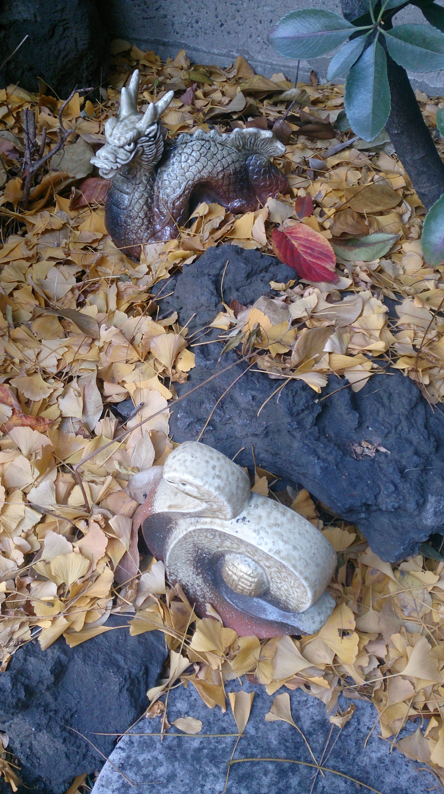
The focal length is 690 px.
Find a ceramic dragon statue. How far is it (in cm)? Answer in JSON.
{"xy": [177, 172], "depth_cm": 117.4}
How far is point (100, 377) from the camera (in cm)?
113.8
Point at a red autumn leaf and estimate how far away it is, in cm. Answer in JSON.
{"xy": [306, 252], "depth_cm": 111.1}
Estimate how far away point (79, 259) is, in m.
1.260
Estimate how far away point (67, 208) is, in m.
1.347
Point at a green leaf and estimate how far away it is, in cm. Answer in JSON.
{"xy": [368, 93], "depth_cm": 86.2}
